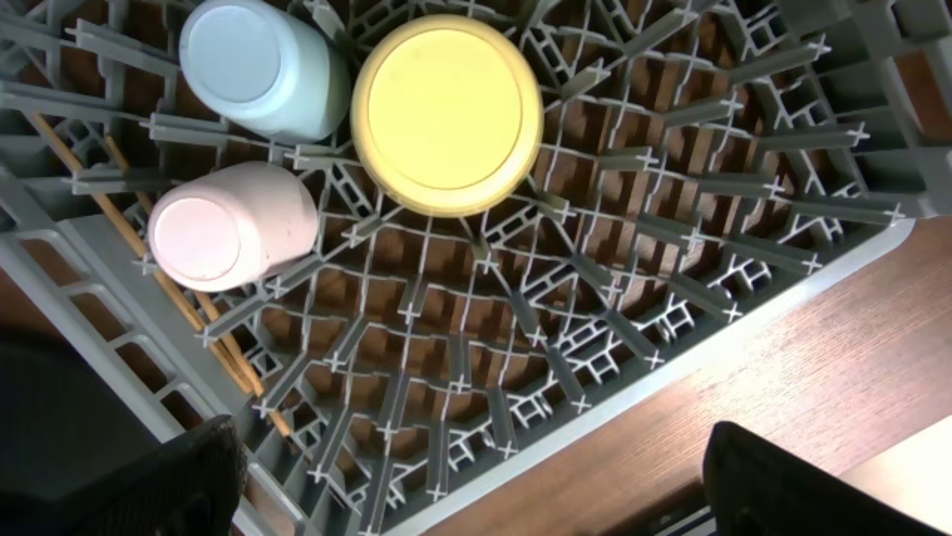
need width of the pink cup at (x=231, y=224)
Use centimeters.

6 centimeters

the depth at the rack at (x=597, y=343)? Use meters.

0.37 meters

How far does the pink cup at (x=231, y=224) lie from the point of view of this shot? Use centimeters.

25 centimeters

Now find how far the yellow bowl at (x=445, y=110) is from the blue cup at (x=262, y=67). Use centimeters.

9 centimeters

